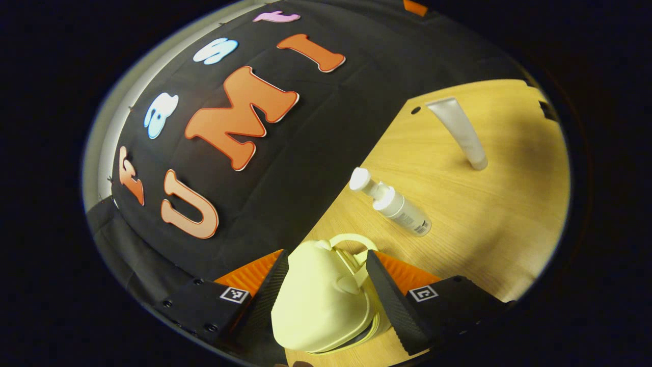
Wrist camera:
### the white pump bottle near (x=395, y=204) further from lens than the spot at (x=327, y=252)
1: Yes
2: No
2

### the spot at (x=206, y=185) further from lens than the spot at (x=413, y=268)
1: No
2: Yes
2

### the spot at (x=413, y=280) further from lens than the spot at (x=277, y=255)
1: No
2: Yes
1

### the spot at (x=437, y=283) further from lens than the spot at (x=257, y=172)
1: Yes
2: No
2

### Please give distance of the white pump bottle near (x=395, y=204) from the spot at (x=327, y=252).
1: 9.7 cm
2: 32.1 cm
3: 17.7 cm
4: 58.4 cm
3

